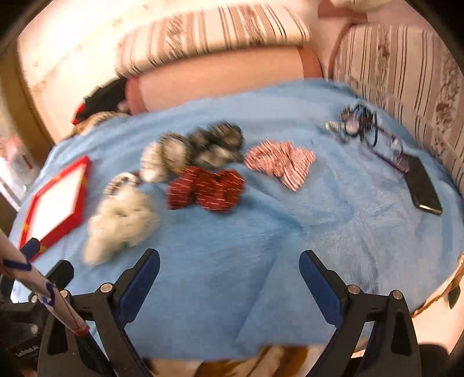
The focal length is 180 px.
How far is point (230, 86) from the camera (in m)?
0.555
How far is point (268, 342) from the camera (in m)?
0.113
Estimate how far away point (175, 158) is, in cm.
25.6
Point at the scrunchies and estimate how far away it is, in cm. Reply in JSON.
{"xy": [202, 188], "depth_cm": 19.9}
